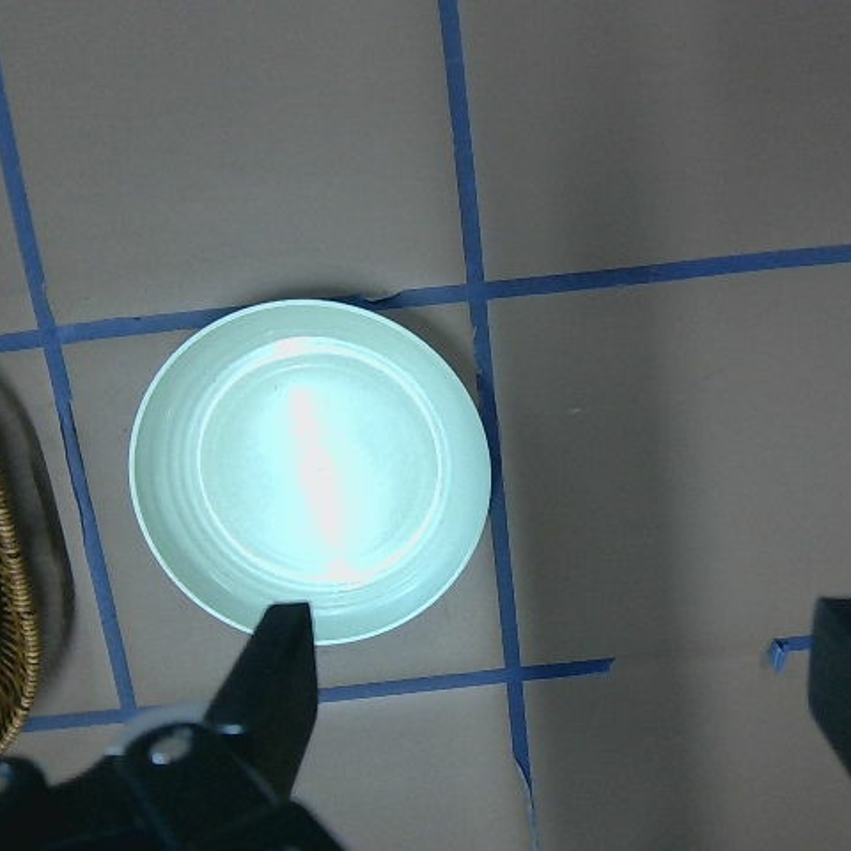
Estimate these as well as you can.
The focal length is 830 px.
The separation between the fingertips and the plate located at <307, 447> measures 0.335 m.
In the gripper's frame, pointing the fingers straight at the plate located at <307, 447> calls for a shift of 0.129 m to the left and 0.040 m down.
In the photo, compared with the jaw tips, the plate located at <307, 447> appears higher.
